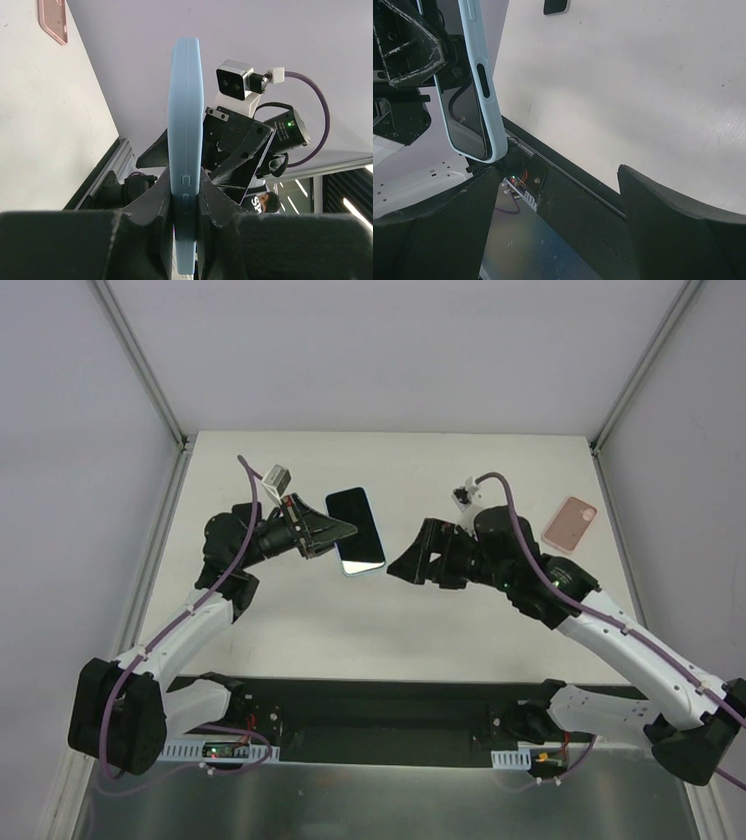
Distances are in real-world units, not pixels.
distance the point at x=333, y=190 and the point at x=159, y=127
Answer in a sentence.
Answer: The distance separating the point at x=333, y=190 and the point at x=159, y=127 is roughly 367.2 cm.
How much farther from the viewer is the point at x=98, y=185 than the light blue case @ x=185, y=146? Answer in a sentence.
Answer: The point at x=98, y=185 is farther from the camera than the light blue case @ x=185, y=146 by 50.1 cm.
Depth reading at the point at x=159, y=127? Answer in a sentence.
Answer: The estimated depth of the point at x=159, y=127 from the camera is 83.9 cm.
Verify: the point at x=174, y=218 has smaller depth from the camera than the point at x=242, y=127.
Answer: Yep
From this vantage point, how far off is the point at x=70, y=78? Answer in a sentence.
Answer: The camera sees the point at x=70, y=78 at a depth of 56.9 cm.
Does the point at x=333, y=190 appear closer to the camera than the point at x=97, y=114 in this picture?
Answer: Nope
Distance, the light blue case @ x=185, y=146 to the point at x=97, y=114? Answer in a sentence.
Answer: The distance from the light blue case @ x=185, y=146 to the point at x=97, y=114 is 64.8 cm.
